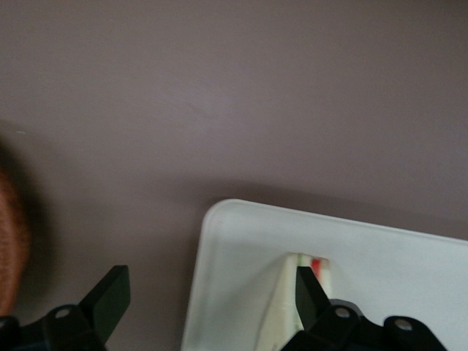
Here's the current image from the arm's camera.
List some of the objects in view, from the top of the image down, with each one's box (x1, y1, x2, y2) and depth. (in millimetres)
brown round object: [0, 171, 31, 316], 267 mm
white plastic tray: [182, 200, 468, 351], 333 mm

